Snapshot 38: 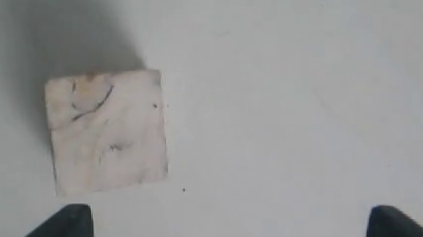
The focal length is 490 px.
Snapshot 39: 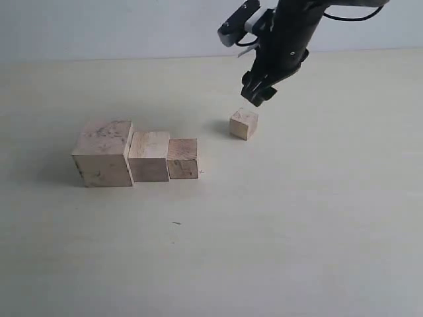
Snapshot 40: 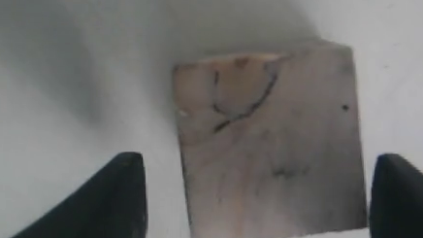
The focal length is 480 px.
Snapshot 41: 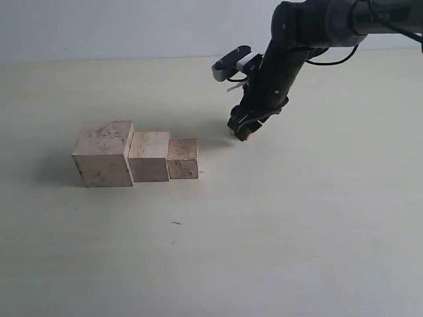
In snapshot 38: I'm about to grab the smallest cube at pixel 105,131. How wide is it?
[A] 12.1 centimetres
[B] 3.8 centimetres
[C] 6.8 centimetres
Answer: [B]
